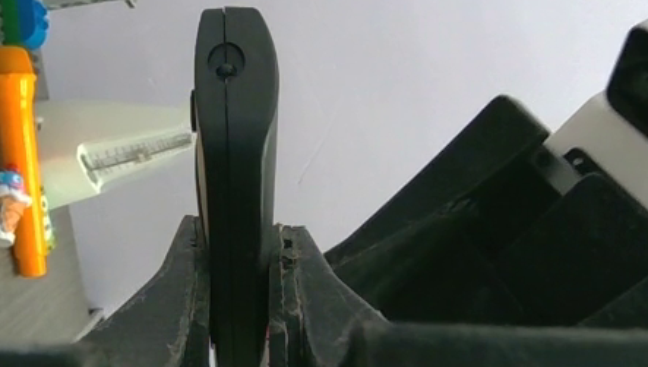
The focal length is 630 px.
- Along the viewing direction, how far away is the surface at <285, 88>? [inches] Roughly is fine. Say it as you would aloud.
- Thirty-four inches
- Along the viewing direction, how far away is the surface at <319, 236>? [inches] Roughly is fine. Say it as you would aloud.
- Thirty-five inches
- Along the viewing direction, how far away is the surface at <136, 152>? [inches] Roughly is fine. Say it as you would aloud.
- Twenty-eight inches
